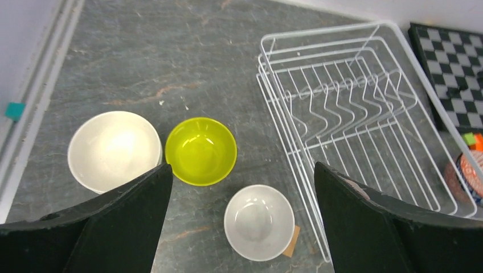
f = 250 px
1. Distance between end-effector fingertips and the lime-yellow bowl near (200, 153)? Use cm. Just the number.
29.3
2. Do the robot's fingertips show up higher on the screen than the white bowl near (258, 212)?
yes
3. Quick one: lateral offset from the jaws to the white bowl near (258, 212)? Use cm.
right 2.6
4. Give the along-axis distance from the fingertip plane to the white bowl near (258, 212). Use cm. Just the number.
8.8
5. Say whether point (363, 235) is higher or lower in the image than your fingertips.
lower
